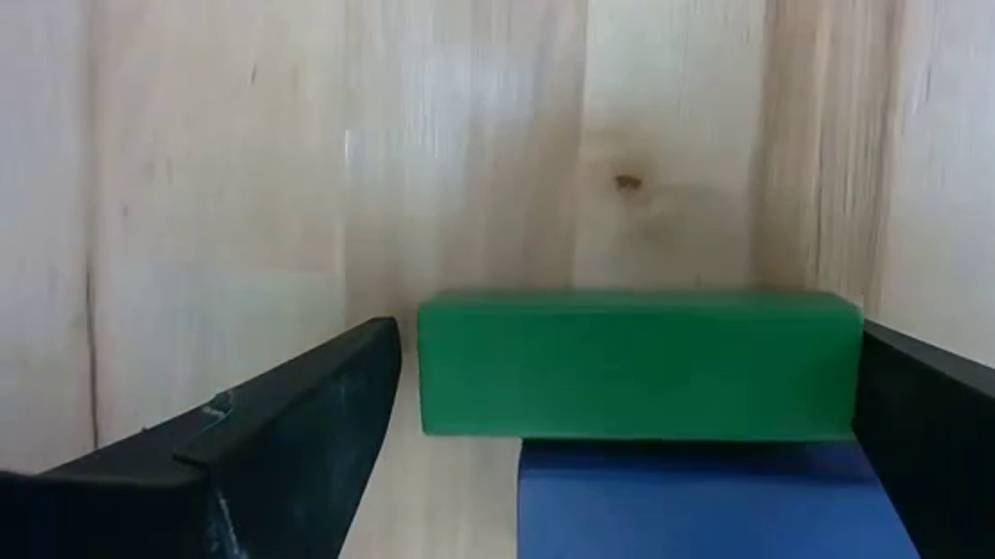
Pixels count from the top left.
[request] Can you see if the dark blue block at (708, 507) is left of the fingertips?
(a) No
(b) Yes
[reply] (a) No
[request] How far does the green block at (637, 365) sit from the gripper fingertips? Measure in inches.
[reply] 0.6 in
